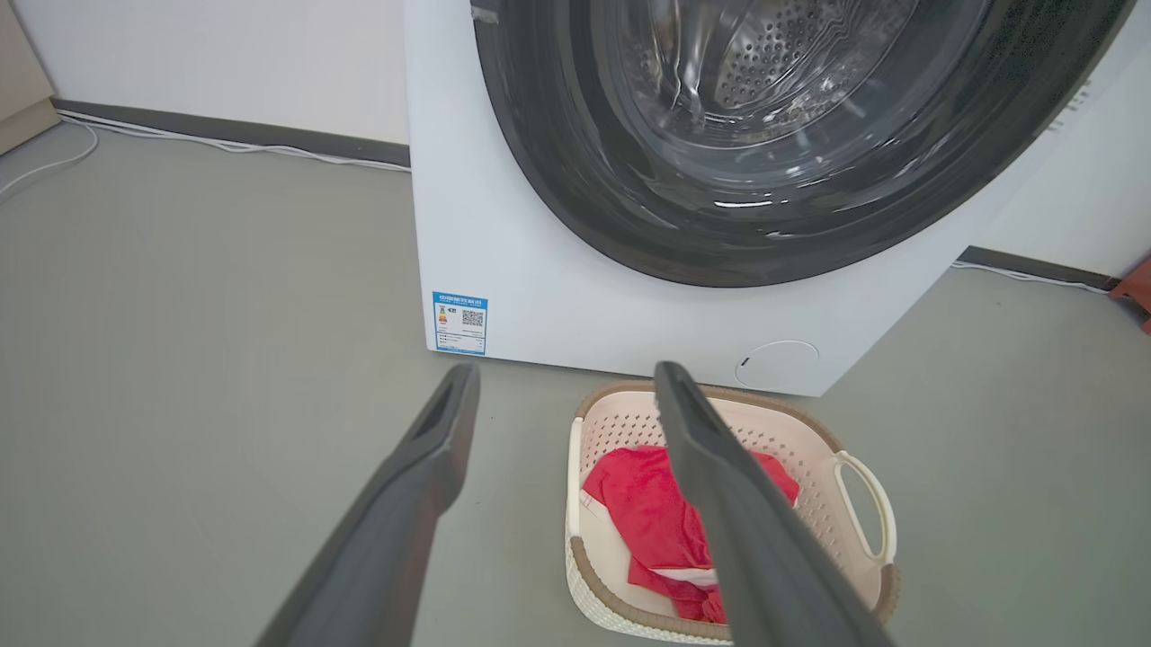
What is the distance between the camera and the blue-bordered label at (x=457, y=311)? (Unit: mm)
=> Around 663 mm.
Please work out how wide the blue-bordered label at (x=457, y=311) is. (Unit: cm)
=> Around 8.1 cm.
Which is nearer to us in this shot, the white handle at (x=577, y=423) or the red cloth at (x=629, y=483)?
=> The white handle.
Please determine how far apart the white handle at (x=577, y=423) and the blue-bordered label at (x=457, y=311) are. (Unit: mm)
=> Around 296 mm.
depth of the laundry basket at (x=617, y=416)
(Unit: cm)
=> Around 55.4 cm.
